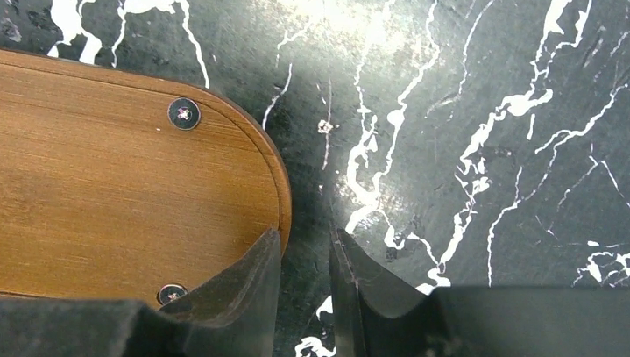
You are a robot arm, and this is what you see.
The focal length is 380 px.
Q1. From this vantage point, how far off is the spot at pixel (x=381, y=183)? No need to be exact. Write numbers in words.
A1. eighteen centimetres

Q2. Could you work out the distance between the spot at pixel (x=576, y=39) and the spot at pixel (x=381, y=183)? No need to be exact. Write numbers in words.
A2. ten centimetres

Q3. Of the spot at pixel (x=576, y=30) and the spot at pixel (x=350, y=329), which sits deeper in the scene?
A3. the spot at pixel (x=576, y=30)

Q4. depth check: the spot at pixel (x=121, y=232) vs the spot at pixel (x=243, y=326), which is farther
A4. the spot at pixel (x=121, y=232)

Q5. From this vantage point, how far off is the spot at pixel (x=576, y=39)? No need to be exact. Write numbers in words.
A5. seventeen centimetres

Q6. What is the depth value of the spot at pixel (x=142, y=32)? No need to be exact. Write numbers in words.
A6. fifteen centimetres

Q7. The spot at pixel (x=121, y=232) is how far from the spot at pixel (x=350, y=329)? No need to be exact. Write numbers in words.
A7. eleven centimetres

